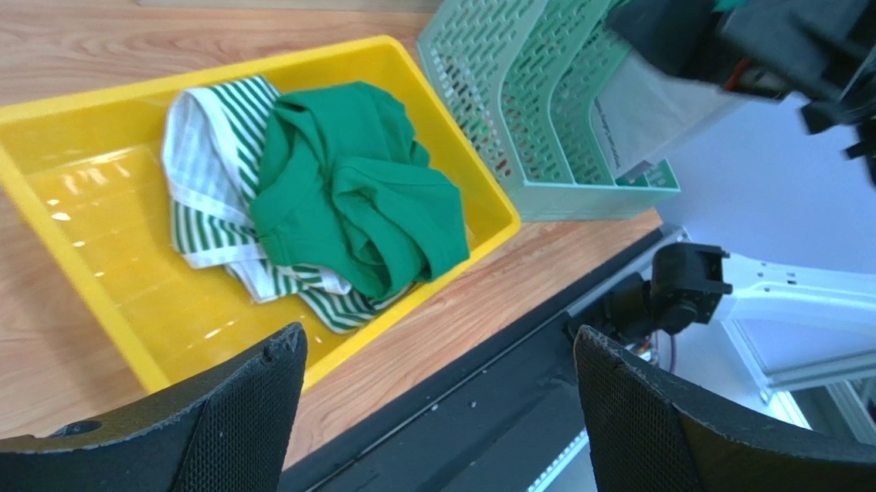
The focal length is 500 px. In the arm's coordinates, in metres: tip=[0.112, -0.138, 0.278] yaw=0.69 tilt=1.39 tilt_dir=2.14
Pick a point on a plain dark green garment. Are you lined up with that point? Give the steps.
Plain dark green garment: pixel (354, 207)
Spot straight below the gripper: (230, 446)
Gap right in the picture ≈ 0.041 m
Gap up in the picture ≈ 0.171 m
Picture right, in the arm's axes = (cos(yaw), sin(yaw)) = (cos(0.69), sin(0.69)) = (0.771, 0.637)
Picture up, in the arm's axes = (-sin(yaw), cos(yaw)) = (-0.637, 0.771)
Move = gap right × picture right + gap up × picture up = 0.041 × (0.771, 0.637) + 0.171 × (-0.637, 0.771) = (-0.077, 0.158) m
New position = tip + move = (0.112, -0.138) + (-0.077, 0.158) = (0.035, 0.020) m
Length of the move = √((-0.077)² + 0.158²) = 0.176 m
Lined up (within 0.02 m)? 0.176 ≥ 0.02, so no
